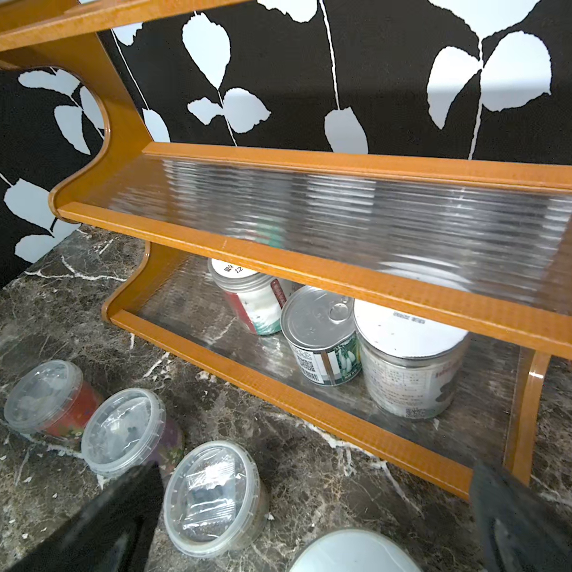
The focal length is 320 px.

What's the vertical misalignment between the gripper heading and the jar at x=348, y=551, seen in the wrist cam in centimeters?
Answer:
9.7 cm down.
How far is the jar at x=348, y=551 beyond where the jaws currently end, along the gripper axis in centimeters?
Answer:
3.0 cm.
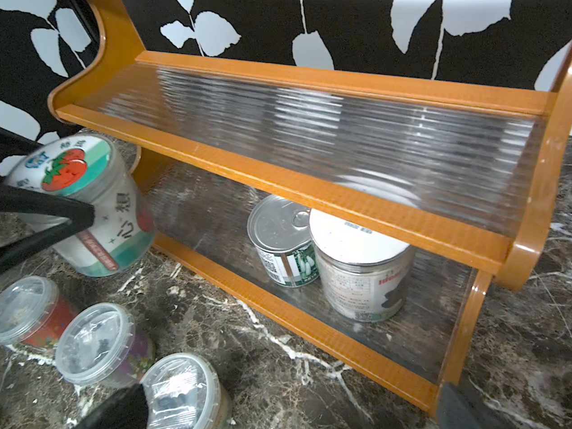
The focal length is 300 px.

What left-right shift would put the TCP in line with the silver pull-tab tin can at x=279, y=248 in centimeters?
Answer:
0.9 cm to the left.
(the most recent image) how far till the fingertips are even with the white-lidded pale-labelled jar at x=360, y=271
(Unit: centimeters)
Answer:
12.0 cm.
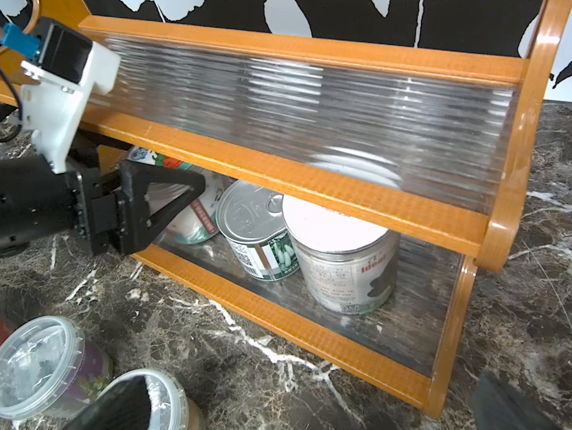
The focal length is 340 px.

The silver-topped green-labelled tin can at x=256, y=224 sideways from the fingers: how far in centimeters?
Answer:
4.4 cm to the left.
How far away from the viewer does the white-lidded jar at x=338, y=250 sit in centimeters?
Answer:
21.0 cm.
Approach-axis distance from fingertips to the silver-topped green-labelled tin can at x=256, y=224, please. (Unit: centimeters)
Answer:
18.4 cm.
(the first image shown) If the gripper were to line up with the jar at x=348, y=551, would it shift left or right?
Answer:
Right.
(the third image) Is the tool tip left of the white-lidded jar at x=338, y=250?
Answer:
Yep.
